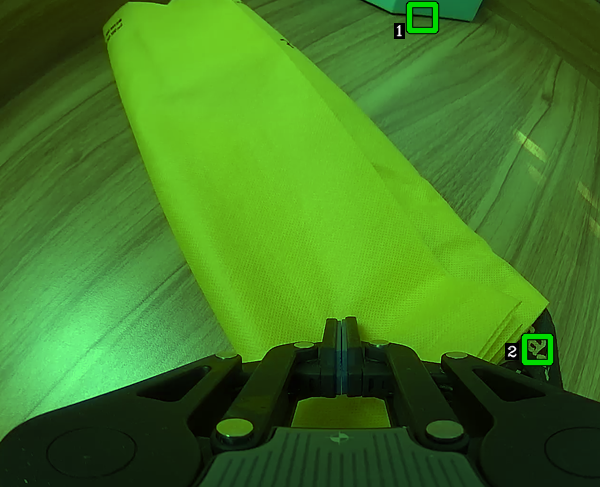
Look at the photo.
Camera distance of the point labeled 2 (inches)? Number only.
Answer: 5.5
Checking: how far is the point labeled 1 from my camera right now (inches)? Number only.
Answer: 13.8
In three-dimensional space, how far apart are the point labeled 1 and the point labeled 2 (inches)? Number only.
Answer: 15.7
